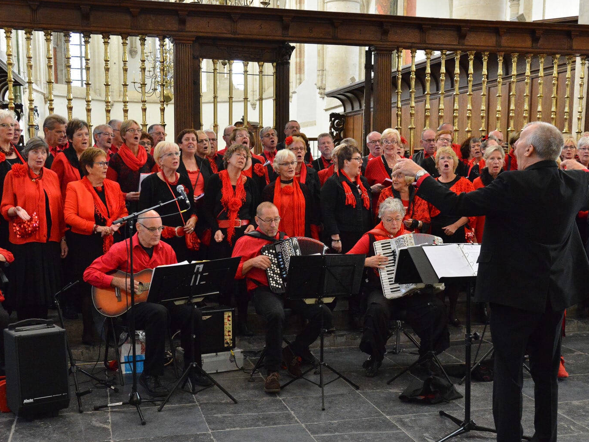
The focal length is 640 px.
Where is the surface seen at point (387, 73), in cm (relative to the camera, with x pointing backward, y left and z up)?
(-826, -119, 188)

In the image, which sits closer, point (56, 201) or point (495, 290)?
point (495, 290)

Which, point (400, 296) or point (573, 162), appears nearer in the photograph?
point (573, 162)

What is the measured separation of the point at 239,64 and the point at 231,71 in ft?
61.9

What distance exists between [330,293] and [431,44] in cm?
457

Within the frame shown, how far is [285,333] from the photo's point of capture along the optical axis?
6.59 metres

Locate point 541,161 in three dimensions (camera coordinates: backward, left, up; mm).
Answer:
(-3565, -1370, 332)

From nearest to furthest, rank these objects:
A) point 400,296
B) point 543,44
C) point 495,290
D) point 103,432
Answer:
point 495,290 → point 103,432 → point 400,296 → point 543,44

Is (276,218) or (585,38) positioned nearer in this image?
(276,218)

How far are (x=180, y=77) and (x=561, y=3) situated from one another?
11.1 m

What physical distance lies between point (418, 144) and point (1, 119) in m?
8.01

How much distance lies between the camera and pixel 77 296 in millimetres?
6061

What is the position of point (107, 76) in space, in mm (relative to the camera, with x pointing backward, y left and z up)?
(-7197, 2078, 1607)

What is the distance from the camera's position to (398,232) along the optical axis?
5597mm

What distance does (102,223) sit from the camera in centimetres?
571

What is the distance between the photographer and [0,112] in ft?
18.3

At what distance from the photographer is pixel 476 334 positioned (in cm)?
596

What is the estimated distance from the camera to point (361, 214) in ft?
20.6

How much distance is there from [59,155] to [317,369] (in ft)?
10.1

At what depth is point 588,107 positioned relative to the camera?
904cm

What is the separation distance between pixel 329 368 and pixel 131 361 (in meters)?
1.68

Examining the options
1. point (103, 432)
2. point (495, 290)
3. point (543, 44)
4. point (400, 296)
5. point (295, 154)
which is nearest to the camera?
point (495, 290)

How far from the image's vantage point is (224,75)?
25.3 meters
